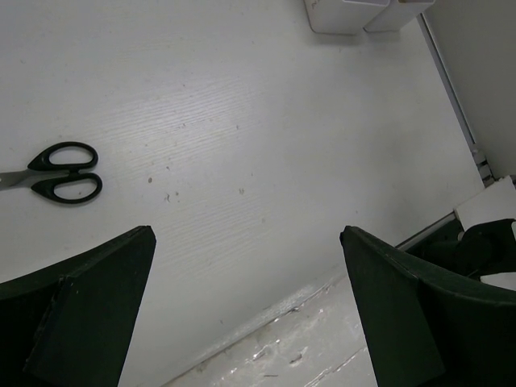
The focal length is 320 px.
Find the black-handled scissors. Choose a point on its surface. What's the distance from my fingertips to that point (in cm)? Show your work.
Where the fingertips would meet: at (247, 232), depth ≈ 14.9 cm
Black-handled scissors: at (42, 168), depth ≈ 30.5 cm
Forward = object depth - fingertip depth = 30.5 - 14.9 = 15.6 cm
Right of the fingertips ≈ -20.7 cm
Down from the fingertips ≈ -4.5 cm
Total distance = √(forward² + right² + down²) = √(15.6² + (-20.7)² + (-4.5)²) = 26.3 cm
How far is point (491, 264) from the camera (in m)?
0.38
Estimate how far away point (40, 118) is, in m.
0.32
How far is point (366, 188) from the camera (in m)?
0.47
